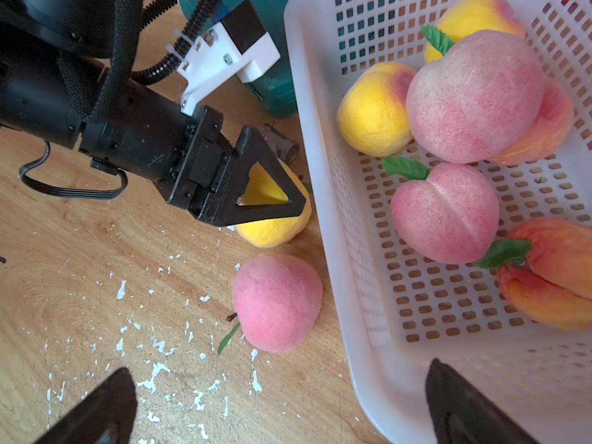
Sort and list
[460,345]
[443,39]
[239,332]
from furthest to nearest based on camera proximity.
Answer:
1. [239,332]
2. [460,345]
3. [443,39]

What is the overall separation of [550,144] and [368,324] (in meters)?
0.204

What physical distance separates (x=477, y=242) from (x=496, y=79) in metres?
0.102

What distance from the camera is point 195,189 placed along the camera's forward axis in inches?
8.10

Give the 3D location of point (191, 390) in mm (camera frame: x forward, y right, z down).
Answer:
(284, -99, 148)

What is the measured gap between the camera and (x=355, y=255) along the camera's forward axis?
8.72 inches

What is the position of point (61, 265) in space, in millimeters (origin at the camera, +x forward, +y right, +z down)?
(360, -291, 50)

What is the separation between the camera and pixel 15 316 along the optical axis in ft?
1.144

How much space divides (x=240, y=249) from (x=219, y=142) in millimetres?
137

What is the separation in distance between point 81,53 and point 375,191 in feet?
0.845

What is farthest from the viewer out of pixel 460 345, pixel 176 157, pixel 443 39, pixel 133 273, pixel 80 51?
pixel 133 273

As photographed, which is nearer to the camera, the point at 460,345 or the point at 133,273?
the point at 460,345

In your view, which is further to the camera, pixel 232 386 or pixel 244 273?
pixel 232 386

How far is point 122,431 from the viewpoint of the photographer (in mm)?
87

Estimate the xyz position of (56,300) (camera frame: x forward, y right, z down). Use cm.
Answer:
(34.5, -28.3, 8.6)

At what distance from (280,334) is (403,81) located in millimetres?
220

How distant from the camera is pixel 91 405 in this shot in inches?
3.00

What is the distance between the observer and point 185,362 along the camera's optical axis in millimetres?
294

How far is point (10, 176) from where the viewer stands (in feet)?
1.419

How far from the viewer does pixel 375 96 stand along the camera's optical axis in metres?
0.257

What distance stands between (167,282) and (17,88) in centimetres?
21.6

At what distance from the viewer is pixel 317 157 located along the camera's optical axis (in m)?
0.217

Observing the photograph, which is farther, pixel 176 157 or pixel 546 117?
pixel 546 117
